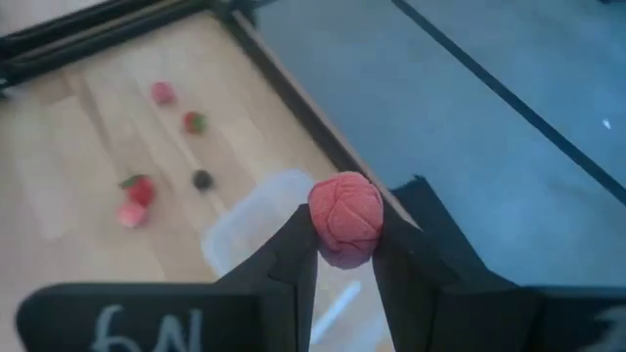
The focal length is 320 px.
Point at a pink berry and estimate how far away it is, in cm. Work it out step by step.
Position in the image: (131, 213)
Endpoints: (122, 205), (140, 223)
Apparent span = √((140 - 122)² + (223 - 205)²) = 25 px
Actual span ≈ 2.8 cm
Depth = focal length · actual span / apparent span = 320 · 2.8 / 25 = 35.8 cm
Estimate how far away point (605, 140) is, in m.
1.405
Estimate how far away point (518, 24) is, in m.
1.697
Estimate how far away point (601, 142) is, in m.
1.400
